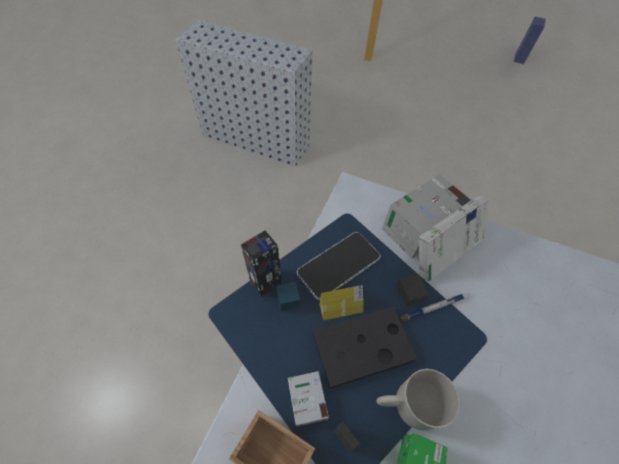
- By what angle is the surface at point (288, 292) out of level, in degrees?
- 0 degrees.
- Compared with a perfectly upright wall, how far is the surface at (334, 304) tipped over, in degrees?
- 30 degrees.
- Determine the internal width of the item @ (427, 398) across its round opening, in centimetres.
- 7.4 centimetres.
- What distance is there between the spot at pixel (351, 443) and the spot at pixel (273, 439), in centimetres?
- 12.1 centimetres.
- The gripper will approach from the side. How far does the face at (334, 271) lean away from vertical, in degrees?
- 90 degrees.
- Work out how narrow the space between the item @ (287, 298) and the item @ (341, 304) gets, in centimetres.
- 3.6 centimetres.
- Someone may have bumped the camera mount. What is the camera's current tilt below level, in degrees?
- 57 degrees.
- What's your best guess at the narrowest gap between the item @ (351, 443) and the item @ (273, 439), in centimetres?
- 3.8 centimetres.
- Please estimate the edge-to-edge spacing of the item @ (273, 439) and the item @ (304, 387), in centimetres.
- 1.2 centimetres.
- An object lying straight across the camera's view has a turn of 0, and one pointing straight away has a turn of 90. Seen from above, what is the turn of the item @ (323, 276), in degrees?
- 37 degrees.
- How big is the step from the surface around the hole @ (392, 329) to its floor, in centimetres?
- 1.3 centimetres.
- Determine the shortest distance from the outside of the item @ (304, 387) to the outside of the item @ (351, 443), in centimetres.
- 1.7 centimetres.
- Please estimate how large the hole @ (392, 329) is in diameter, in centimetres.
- 2.1 centimetres.
